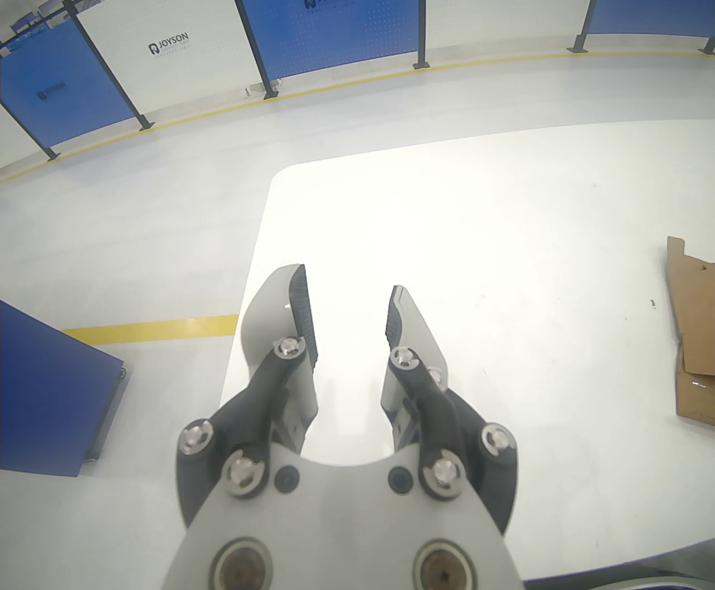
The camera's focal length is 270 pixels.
Prompt: Determine whether the point at (325,425) is positioned at a distance of less than 0.19m from the camera. Answer yes or no.
Response: No

Prompt: the point at (93,239) further than 0.9m from cam
Answer yes or no.
Response: Yes

Prompt: Give me the depth of the point at (507,62).
Response: Approx. 2.22m

Prompt: From the camera, how far is the point at (290,49)?
Response: Approx. 2.33m

